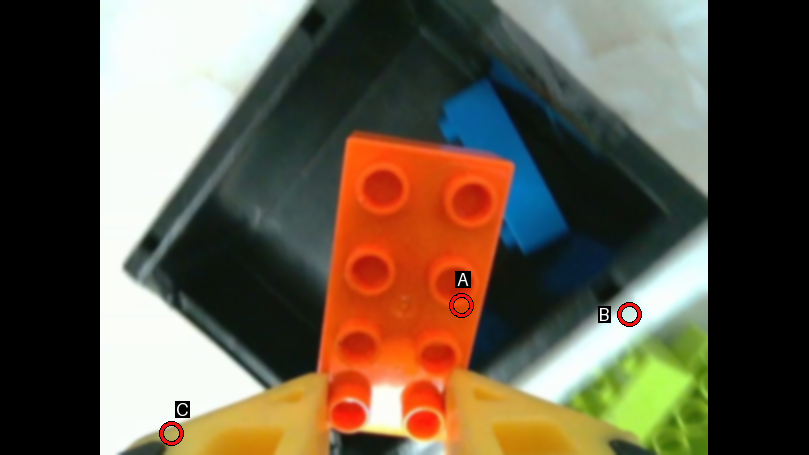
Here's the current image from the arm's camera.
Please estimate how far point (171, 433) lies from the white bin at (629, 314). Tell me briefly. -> Close to 196 millimeters.
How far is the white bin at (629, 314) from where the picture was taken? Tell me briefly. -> Around 203 millimeters.
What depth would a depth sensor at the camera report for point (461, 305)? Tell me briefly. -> 87 millimeters from the camera.
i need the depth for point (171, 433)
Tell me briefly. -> Around 64 millimeters.
